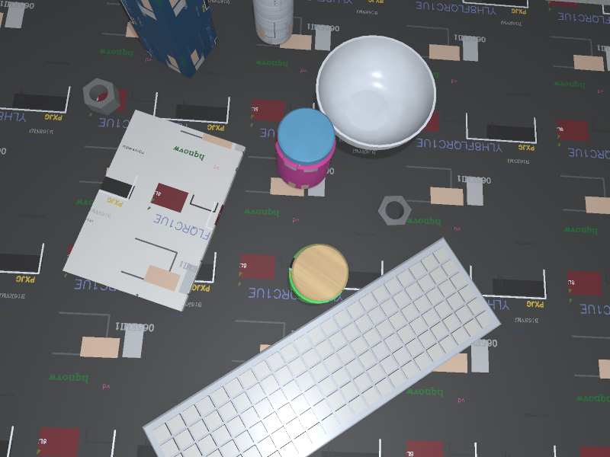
### What distance separates the jar at pixel 318,273 from the spot at 284,401? Reply in plain English.
The 3D distance between the jar at pixel 318,273 and the spot at 284,401 comes to 18.1 centimeters.

### The nut at pixel 399,205 from the book at pixel 156,210, distance? Reply in plain English.
Going straight from the nut at pixel 399,205 to the book at pixel 156,210 covers 31.5 centimeters.

### The book at pixel 156,210 and the jar at pixel 318,273: which of them is farther from the lens? Reply in plain English.
Seen from the camera, of the book at pixel 156,210 and the jar at pixel 318,273 the further one is the book.

### What's the camera's distance to the nut at pixel 399,205? Reply in plain English.
The nut at pixel 399,205 lies at roughly 53.5 centimeters from the camera.

### What distance separates the keyboard at pixel 333,365 from the camera? Reply in plain English.
The keyboard at pixel 333,365 appears at a camera distance of 48.9 centimeters.

### farther from camera: the spot at 480,27 than the spot at 75,426? Answer yes or no.
Yes

### At what distance from the camera does the spot at 415,67 appear? Reply in plain English.
The range from the camera to the spot at 415,67 is 53.7 centimeters.

### Looking at this photo, what's the depth of the spot at 388,274? Reply in plain English.
As far as I can tell, the spot at 388,274 is 51.6 centimeters from the camera.

